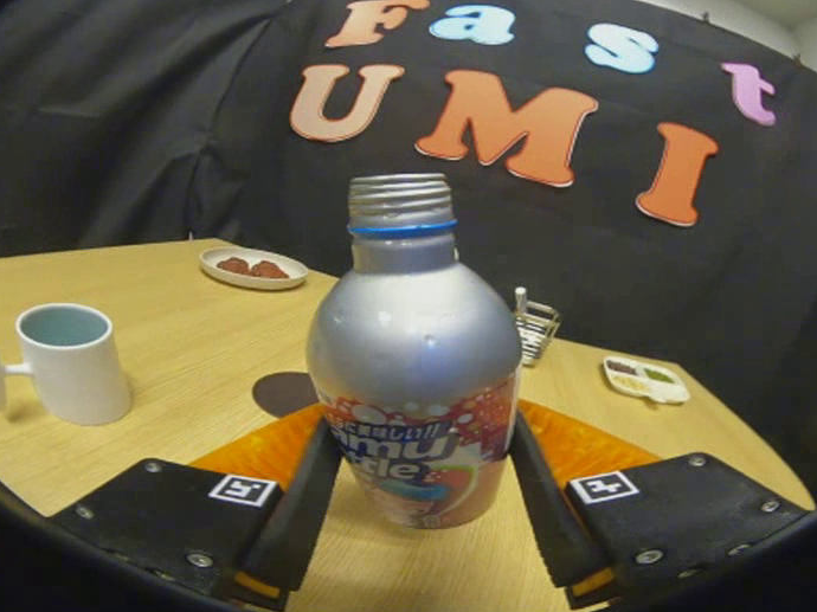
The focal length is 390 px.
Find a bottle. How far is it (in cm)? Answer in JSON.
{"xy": [412, 361], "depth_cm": 9.2}
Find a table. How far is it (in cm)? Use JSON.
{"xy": [177, 339], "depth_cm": 40.1}
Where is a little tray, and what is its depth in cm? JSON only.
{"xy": [644, 380], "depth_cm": 60.5}
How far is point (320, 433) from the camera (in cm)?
11.8
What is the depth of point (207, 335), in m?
0.436
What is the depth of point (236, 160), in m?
0.963
